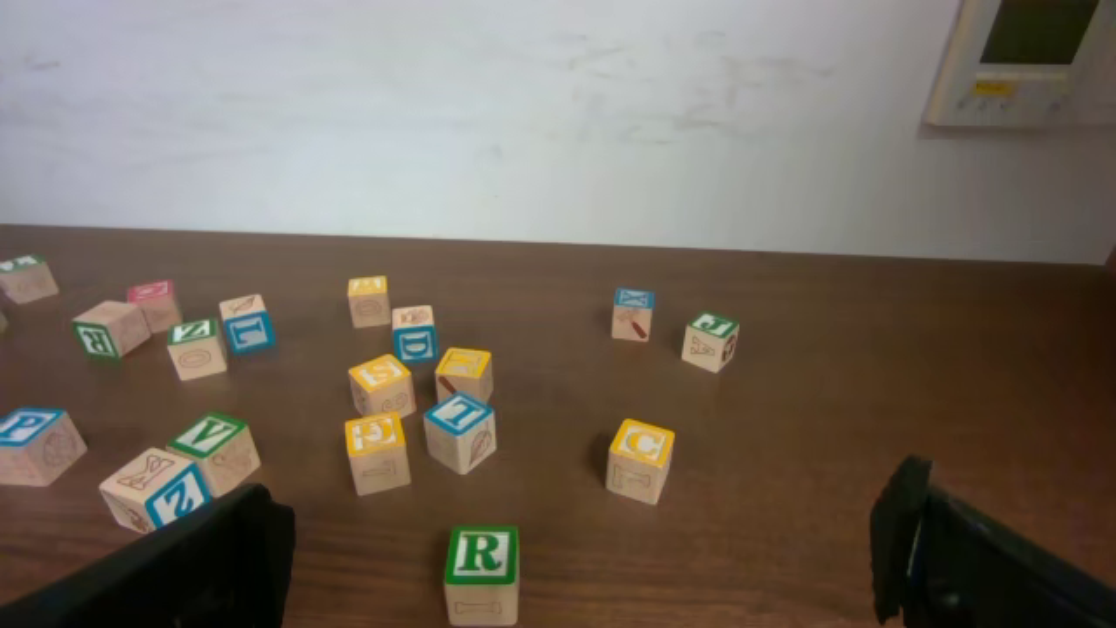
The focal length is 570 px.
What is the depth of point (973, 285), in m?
0.563
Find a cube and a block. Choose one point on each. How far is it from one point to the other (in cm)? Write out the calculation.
Cube: pixel (640, 450), depth ≈ 30.5 cm
Block: pixel (40, 438), depth ≈ 30.9 cm
Difference across the image ≈ 33.0 cm
Depth difference = 30.9 - 30.5 = 0.4 cm
Distance = √(difference across the image² + depth difference²) = √(33.0² + 0.4²) = 33.0 cm
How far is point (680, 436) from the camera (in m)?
0.361
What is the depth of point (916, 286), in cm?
55.6
